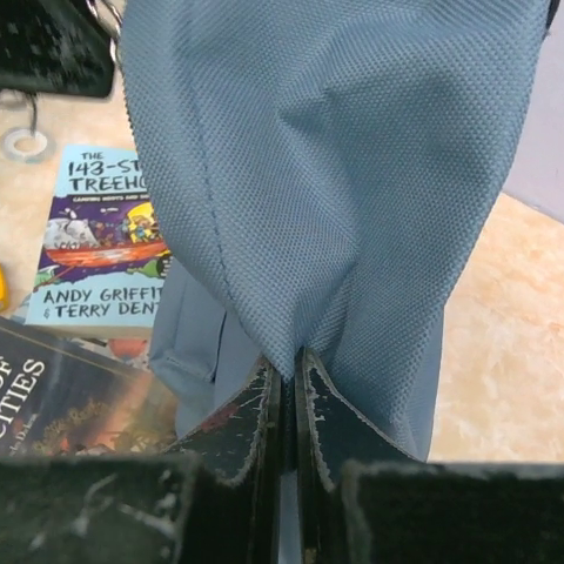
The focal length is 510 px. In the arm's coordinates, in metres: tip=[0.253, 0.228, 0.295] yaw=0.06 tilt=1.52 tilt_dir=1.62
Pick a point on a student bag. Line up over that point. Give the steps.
Student bag: at (335, 176)
Where the gripper would land: (291, 355)
Offset right in the picture ≈ 0.002 m
Offset up in the picture ≈ 0.030 m
Picture right, in the arm's axes = (cos(yaw), sin(yaw)) = (cos(0.06), sin(0.06)) = (0.998, 0.060)
Picture up, in the arm's axes = (-sin(yaw), cos(yaw)) = (-0.060, 0.998)
Move = offset right × picture right + offset up × picture up = 0.002 × (0.998, 0.060) + 0.030 × (-0.060, 0.998) = (0.000, 0.030) m
Target = tip + move = (0.253, 0.228) + (0.000, 0.030) = (0.253, 0.258) m
Length of the move = √(0.000² + 0.030²) = 0.030 m
Lined up already (within 0.02 m)? 0.030 ≥ 0.02, so no
